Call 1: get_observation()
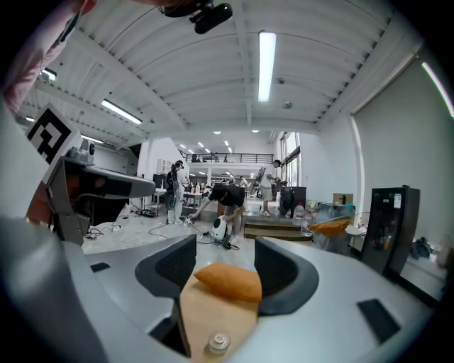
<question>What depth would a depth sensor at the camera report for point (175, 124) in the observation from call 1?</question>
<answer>2.78 meters</answer>
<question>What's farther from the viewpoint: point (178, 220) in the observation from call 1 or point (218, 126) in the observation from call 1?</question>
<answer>point (218, 126) in the observation from call 1</answer>
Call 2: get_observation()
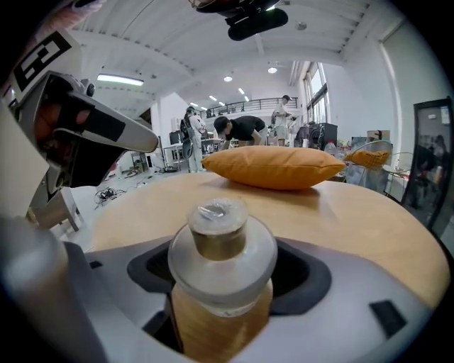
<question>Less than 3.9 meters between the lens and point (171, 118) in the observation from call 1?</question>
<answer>yes</answer>
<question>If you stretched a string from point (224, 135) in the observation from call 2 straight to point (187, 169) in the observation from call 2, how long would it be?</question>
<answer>1.86 meters</answer>
